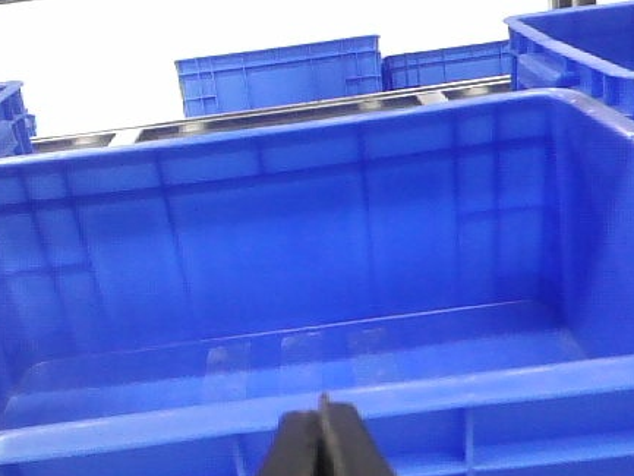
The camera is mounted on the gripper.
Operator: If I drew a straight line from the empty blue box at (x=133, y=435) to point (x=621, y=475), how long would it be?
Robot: 14.9 centimetres
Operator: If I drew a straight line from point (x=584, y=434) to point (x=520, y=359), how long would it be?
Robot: 27.8 centimetres
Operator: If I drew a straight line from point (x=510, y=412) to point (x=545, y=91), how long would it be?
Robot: 33.5 centimetres
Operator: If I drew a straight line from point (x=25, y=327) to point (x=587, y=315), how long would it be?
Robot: 39.7 centimetres
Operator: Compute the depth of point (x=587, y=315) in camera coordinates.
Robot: 47.2 centimetres
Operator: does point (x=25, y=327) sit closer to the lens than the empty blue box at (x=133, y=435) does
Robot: No
